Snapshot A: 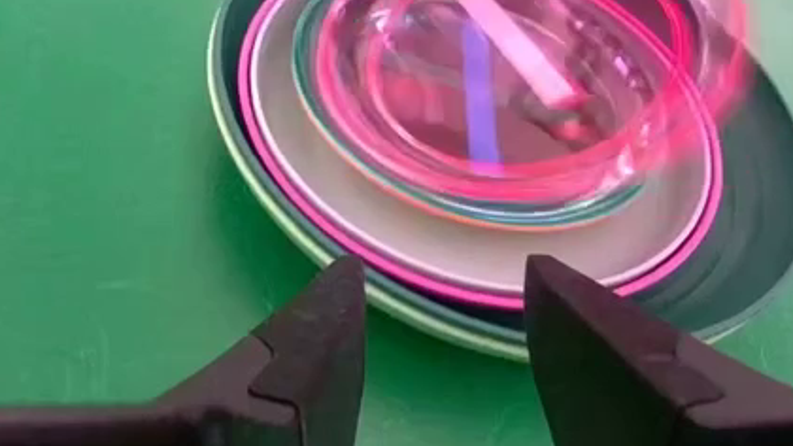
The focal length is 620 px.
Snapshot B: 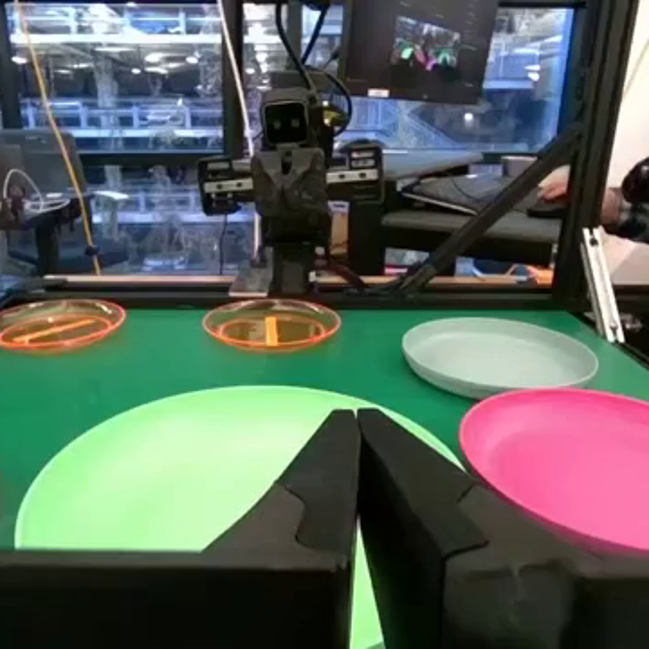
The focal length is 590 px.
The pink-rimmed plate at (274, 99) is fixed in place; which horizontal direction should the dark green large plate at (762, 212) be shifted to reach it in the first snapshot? left
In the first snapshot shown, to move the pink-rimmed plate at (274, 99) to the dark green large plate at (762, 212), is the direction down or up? down
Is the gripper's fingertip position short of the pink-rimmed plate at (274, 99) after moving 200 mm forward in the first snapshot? nope
